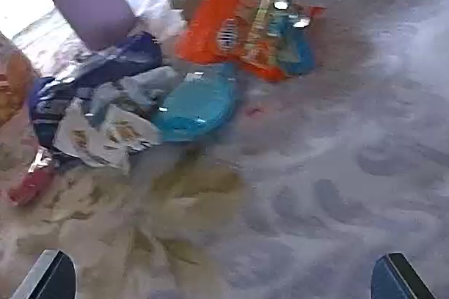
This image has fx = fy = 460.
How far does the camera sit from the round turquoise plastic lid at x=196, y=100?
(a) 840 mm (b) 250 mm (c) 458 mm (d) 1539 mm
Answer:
b
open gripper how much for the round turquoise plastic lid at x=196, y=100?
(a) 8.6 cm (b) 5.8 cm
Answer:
b
